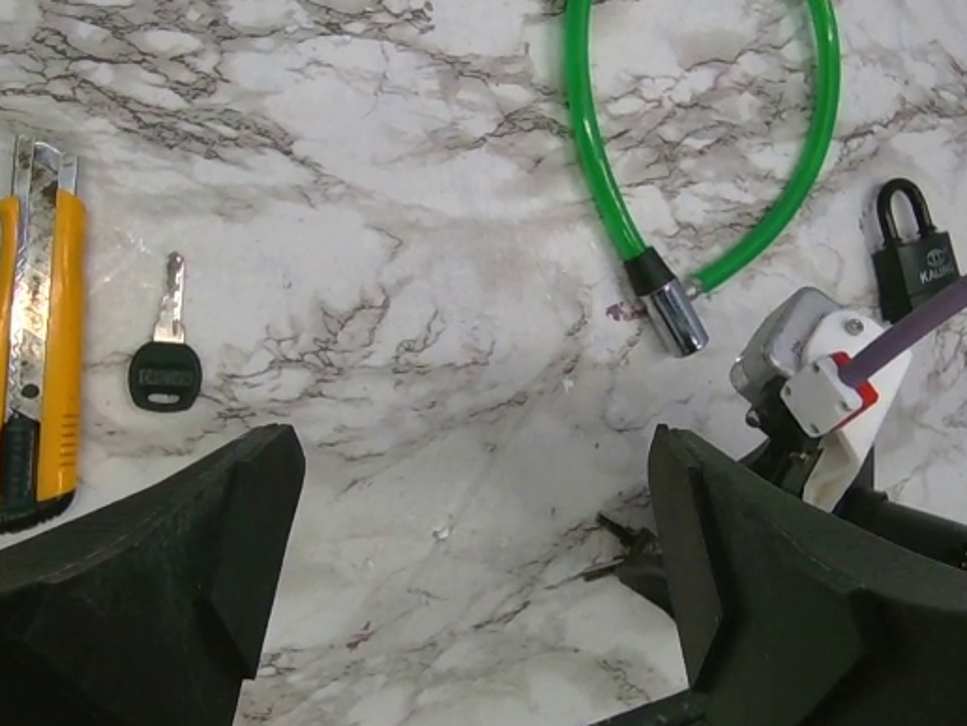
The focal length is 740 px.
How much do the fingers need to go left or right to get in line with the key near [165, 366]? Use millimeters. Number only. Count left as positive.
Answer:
128
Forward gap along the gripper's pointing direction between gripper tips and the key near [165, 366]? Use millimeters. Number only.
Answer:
100
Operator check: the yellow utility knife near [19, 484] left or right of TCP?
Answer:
left
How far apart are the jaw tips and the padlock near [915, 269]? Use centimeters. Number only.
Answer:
40.1
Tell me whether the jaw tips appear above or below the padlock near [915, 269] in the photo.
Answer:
below
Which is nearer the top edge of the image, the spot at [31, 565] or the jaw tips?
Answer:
the jaw tips
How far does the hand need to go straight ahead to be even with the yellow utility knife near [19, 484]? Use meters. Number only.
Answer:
0.048
